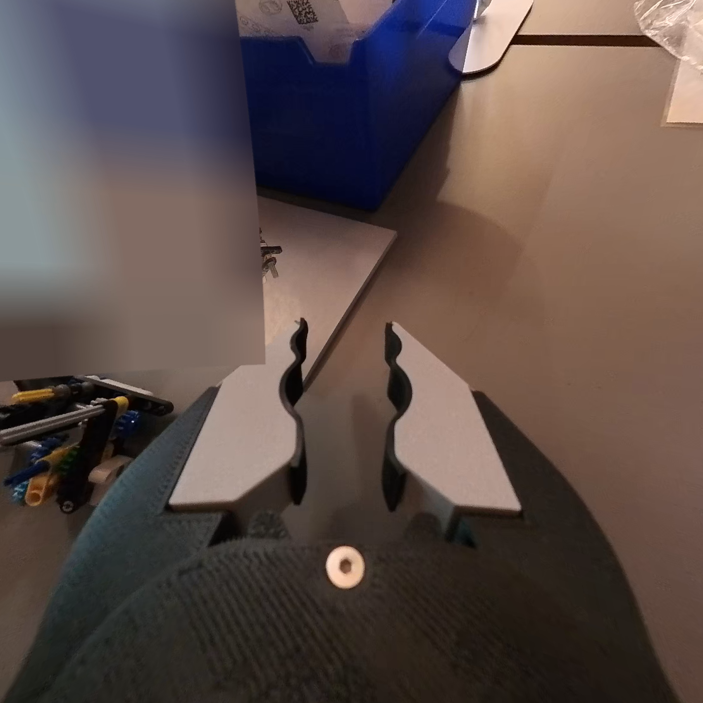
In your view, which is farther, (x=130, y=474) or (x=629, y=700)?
(x=130, y=474)

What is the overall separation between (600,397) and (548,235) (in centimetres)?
10.6

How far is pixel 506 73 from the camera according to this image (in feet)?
0.93

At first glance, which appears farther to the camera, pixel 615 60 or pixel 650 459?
pixel 615 60

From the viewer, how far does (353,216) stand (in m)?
0.23

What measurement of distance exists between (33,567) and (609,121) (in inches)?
18.10

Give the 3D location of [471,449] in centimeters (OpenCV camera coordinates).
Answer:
(2.8, 2.3, 7.5)

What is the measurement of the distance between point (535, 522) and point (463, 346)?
12.3cm

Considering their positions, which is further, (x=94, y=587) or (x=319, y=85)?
(x=319, y=85)

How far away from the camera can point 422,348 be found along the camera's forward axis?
0.367 feet

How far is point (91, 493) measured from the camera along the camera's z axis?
15.3cm

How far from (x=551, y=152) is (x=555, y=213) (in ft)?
0.20

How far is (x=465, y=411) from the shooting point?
0.279 feet

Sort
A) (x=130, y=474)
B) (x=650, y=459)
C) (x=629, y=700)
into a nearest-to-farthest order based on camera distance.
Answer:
(x=629, y=700) → (x=130, y=474) → (x=650, y=459)

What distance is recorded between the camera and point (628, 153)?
0.22 m

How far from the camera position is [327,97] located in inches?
6.57

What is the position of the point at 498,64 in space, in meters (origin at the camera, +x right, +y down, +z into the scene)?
(0.137, -0.267, 0.293)

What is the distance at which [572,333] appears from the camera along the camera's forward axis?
0.17 meters

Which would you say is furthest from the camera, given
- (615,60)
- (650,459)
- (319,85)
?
(615,60)

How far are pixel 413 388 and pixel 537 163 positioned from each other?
230mm

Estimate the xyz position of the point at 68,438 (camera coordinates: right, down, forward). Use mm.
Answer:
(-153, 47, 166)

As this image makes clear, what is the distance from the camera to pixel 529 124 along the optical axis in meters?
0.25

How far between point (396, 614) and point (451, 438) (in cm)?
4.1
